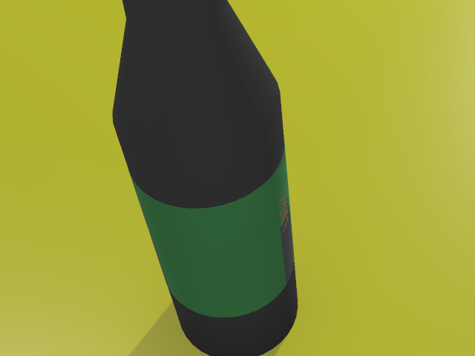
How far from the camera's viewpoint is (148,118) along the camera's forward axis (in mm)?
227

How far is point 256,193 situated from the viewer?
0.253 meters

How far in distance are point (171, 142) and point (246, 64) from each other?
0.035 meters

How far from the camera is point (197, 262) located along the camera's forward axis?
275 millimetres

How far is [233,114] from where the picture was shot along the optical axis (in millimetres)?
227

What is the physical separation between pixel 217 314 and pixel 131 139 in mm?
101

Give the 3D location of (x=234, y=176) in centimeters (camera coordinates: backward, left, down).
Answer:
(-24.0, 0.1, -0.1)

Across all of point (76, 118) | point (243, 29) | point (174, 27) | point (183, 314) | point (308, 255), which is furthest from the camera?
point (76, 118)

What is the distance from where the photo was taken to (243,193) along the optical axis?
249 mm

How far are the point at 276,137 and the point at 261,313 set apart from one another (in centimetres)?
9.6

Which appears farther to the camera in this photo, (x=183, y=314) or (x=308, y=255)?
(x=308, y=255)

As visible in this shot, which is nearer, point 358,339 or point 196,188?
point 196,188

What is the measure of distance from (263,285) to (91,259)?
0.125m

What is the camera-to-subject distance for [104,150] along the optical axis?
43.7cm

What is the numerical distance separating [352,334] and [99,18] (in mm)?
315

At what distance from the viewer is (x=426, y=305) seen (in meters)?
0.343

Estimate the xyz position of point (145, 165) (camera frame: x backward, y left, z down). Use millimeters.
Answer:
(-240, 31, -4)

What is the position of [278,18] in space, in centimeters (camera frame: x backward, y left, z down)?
(-50.6, -2.9, -11.4)

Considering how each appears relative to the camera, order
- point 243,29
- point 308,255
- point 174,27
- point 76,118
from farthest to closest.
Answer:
1. point 76,118
2. point 308,255
3. point 243,29
4. point 174,27

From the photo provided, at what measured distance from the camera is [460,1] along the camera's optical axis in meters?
0.496

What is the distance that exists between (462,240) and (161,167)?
0.638 ft

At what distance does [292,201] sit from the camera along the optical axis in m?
0.395

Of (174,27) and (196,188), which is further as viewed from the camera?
(196,188)
